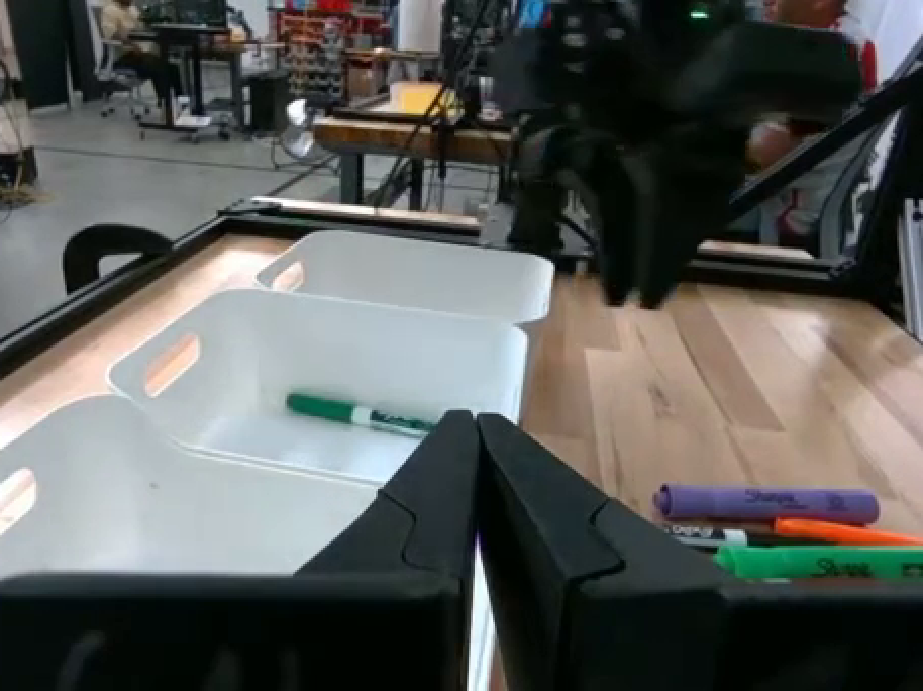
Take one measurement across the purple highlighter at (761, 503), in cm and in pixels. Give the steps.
Actual span ~ 11.9 cm
Opposite edges: (655, 500), (877, 507)
Apparent span = sqrt((877 - 655)**2 + (507 - 500)**2) = 222 px
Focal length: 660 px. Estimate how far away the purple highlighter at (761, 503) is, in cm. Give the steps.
Depth = focal length * actual span / apparent span = 660 * 11.9 / 222 = 35.4 cm
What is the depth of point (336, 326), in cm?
40.7
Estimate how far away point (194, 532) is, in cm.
30.2
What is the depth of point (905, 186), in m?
0.647
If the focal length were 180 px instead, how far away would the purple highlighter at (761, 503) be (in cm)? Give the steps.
Depth = focal length * actual span / apparent span = 180 * 11.9 / 222 = 9.6 cm
